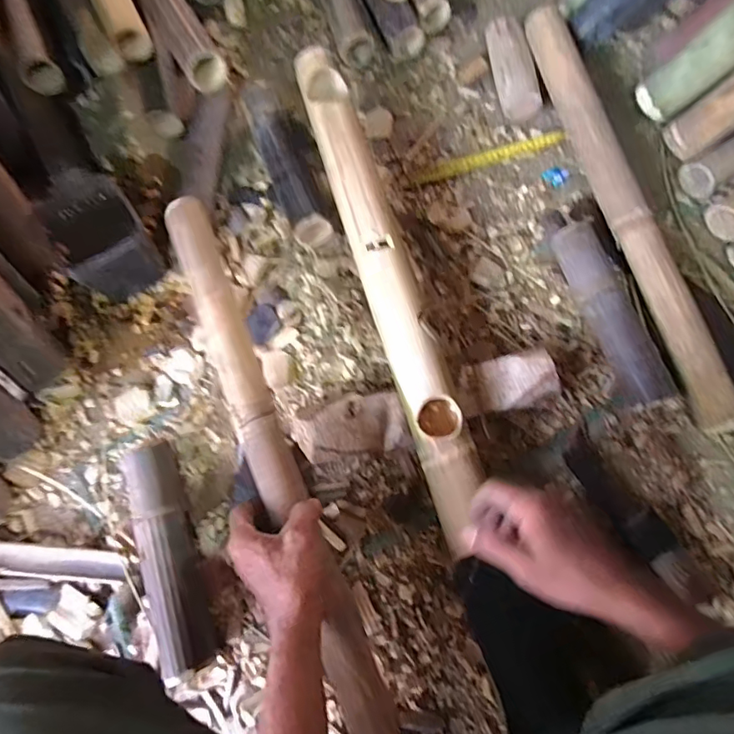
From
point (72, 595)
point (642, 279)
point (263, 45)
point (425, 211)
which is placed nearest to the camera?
point (72, 595)

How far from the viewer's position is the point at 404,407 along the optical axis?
0.590 metres

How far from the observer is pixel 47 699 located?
37.7cm

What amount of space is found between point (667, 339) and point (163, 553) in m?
0.674

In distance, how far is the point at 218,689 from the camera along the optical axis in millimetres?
568

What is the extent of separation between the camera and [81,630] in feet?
1.934

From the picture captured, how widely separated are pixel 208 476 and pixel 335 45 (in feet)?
2.283

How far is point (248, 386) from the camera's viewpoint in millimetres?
534

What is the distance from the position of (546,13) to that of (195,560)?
905 mm

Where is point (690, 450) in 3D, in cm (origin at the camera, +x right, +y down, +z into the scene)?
(41.5, 10.8, 65.0)

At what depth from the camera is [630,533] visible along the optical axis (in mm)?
607

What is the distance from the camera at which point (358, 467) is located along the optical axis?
0.650 metres

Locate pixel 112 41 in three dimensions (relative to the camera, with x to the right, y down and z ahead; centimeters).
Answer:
(-32.2, -41.2, 63.9)

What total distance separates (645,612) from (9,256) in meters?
0.801

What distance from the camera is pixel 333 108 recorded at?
0.657m

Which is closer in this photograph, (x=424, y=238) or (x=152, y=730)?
(x=152, y=730)

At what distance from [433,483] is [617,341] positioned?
0.997 feet

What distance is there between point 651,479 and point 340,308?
45.9 centimetres

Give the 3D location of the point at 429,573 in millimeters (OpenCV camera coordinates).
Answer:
(76, 248, 607)

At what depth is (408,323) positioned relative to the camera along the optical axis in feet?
1.975

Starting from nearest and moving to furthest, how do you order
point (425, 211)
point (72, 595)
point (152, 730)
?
point (152, 730) < point (72, 595) < point (425, 211)

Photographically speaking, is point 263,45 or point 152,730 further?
point 263,45

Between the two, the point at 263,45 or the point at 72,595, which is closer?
the point at 72,595
